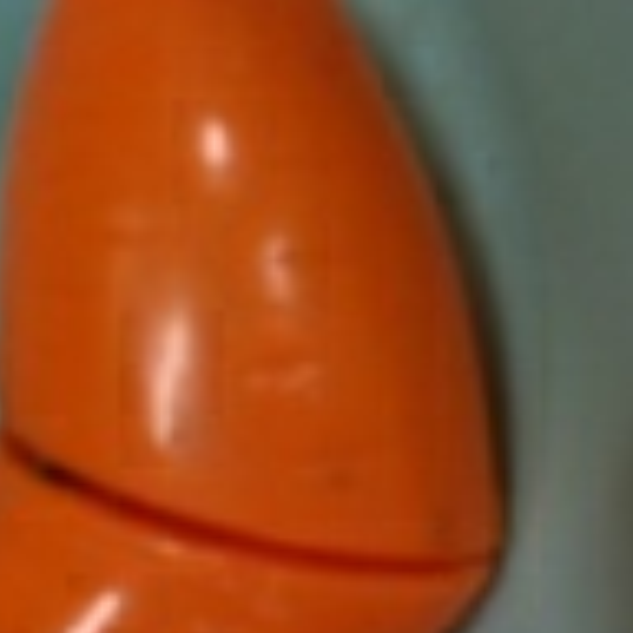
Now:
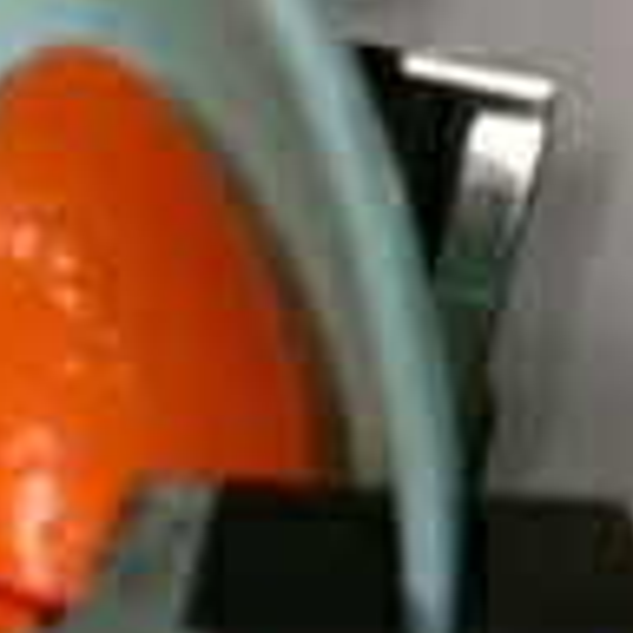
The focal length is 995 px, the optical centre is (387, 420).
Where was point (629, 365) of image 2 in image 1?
out of view
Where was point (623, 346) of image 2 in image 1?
out of view
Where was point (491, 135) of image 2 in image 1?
out of view
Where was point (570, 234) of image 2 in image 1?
out of view
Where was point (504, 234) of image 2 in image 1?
out of view
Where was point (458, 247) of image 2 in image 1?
out of view
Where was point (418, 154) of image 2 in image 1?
out of view
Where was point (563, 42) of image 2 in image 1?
out of view
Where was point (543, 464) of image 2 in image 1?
out of view
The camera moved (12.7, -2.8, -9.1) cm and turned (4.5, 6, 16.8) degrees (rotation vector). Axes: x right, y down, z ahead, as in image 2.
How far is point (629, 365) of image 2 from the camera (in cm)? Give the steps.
Same point in image 1: out of view, so can't triangulate
Depth by eye: about 21.2 cm
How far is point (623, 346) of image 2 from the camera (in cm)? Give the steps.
Same point in image 1: out of view, so can't triangulate
Depth by eye: about 21.2 cm
